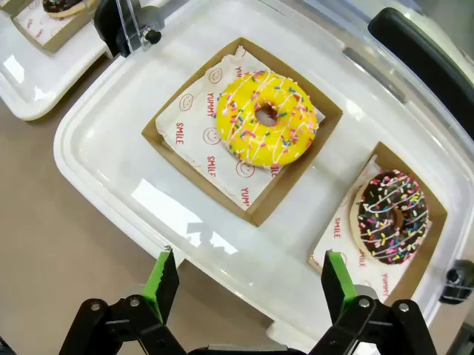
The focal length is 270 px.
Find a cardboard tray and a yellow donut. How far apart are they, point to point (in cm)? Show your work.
Cardboard tray: at (265, 203), depth ~ 24.5 cm
Yellow donut: at (264, 146), depth ~ 22.8 cm
Gap in the image plane ~ 5.1 cm
Depth gap = 24.5 - 22.8 = 1.7 cm
Total distance = sqrt(gap in the image plane**2 + depth gap**2) = sqrt(5.1**2 + 1.7**2) = 5.4 cm
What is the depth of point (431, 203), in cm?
25.5
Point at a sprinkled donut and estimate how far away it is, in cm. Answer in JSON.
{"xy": [389, 239], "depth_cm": 22.1}
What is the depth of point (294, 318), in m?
0.237
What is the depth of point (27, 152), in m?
0.235
